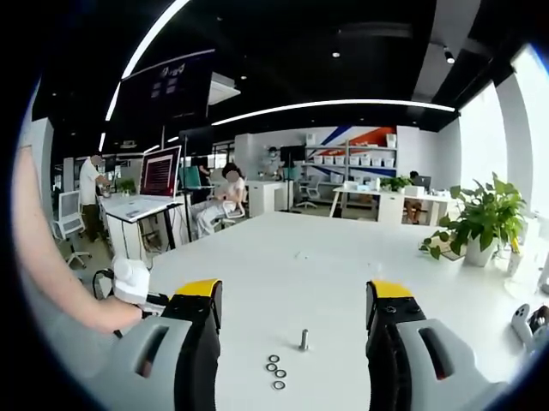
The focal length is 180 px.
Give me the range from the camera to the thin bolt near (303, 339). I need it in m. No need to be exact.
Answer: 0.24
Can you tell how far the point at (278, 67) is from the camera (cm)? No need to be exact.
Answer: 247
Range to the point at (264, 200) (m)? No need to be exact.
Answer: 4.06
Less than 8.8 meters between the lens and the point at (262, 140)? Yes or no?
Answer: yes
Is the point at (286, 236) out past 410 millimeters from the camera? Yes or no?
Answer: yes
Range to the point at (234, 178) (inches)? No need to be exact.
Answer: 102
